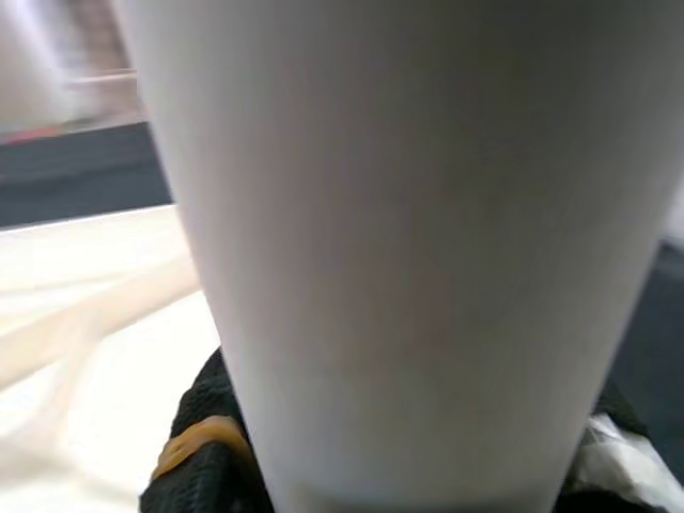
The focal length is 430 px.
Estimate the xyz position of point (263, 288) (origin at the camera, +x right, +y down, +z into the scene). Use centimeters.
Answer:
(-0.9, 0.4, 4.9)

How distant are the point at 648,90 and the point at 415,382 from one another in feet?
0.12

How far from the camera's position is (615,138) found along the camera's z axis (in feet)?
0.13

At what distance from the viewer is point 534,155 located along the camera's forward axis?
0.04 m

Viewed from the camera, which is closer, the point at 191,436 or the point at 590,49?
the point at 590,49

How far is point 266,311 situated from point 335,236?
0.54 inches

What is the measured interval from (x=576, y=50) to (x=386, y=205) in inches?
0.80

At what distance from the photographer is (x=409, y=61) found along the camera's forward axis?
0.04m

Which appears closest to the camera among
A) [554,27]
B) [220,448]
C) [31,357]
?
[554,27]

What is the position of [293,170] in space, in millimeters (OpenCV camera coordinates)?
(-5, -7, 41)

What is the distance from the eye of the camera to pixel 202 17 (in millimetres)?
36

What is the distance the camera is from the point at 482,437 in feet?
0.19

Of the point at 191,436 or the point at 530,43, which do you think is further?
the point at 191,436

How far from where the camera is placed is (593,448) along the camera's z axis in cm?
6.1

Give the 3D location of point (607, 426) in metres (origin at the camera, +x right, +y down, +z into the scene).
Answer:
(0.037, 0.025, 0.061)

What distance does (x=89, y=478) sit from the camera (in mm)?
168

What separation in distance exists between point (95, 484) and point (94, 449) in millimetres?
20

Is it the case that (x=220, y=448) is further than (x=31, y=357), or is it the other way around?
(x=31, y=357)

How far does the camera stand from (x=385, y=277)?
1.76 inches

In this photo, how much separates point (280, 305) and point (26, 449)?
0.646 ft

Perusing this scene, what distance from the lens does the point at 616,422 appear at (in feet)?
0.20

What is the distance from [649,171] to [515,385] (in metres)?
0.03

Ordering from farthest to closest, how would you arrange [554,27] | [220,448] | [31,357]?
[31,357], [220,448], [554,27]
